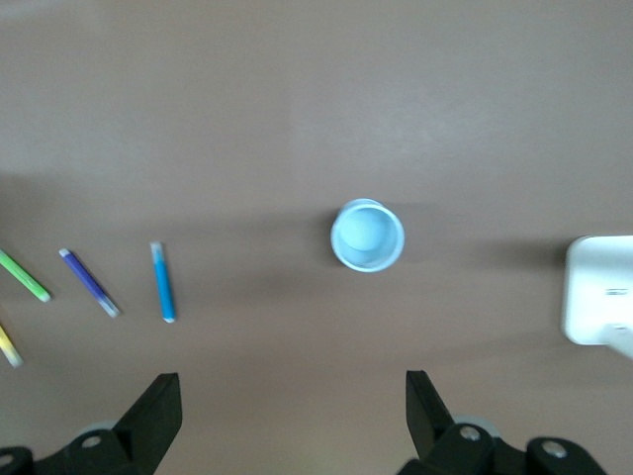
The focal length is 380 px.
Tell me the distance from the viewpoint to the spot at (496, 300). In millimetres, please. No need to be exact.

Estimated at 592 millimetres.

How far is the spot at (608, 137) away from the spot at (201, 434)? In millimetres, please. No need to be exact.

Around 803 millimetres.

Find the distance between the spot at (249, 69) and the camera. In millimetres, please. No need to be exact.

I'd estimate 552 millimetres.

